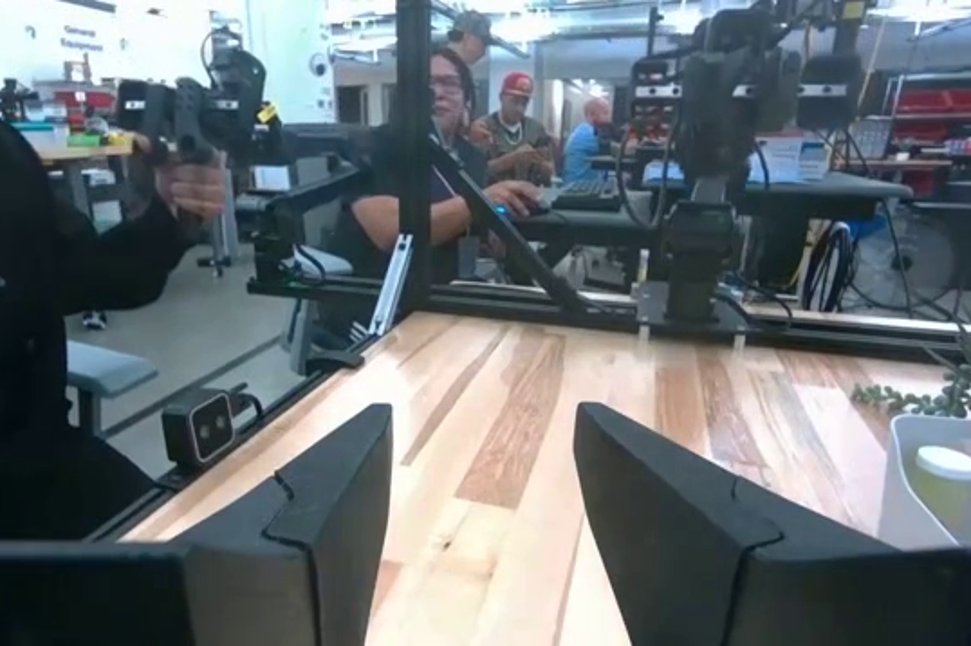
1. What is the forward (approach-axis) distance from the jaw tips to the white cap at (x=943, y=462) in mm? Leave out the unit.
177
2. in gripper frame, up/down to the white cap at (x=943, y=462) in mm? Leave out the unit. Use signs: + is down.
128
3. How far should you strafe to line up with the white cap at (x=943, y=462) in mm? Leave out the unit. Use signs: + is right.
271
